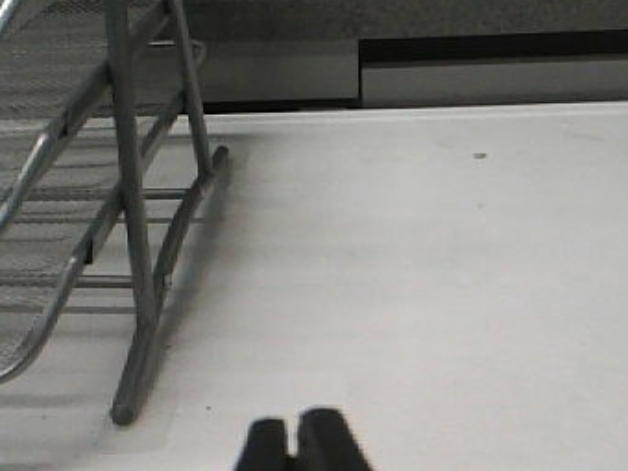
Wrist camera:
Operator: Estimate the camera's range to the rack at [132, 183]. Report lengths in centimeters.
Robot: 41.3 cm.
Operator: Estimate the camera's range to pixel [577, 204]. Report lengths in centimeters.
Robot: 54.5 cm.
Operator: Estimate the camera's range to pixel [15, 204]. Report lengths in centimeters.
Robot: 32.7 cm.
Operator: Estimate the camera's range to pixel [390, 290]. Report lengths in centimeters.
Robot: 47.4 cm.
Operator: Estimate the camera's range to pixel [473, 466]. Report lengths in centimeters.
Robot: 36.1 cm.
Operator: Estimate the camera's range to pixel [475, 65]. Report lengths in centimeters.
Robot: 67.5 cm.
